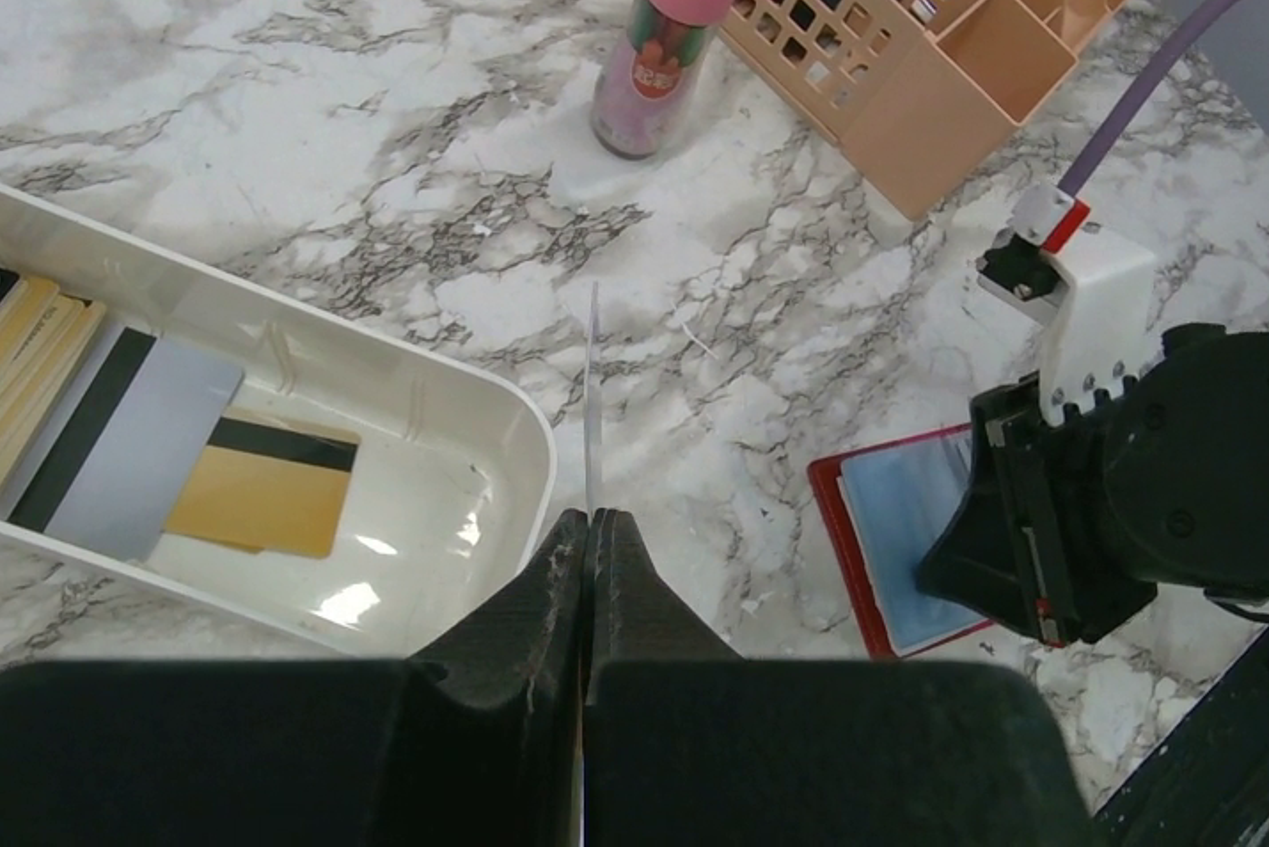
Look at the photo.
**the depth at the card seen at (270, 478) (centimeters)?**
I'd estimate 30.8 cm.

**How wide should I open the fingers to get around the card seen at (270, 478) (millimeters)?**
I'd put it at 58 mm.

